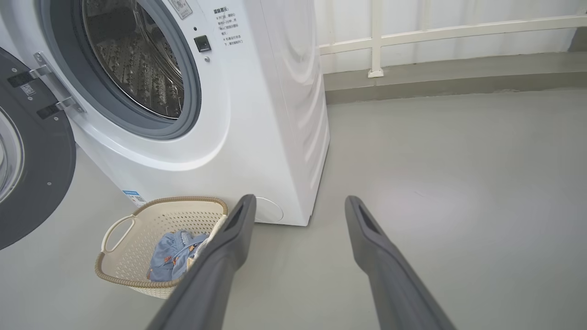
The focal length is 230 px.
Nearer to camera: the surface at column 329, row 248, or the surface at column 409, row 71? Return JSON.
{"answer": "surface at column 329, row 248"}
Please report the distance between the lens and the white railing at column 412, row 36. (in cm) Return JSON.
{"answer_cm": 96.3}
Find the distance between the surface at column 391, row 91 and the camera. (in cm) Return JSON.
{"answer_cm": 100.4}
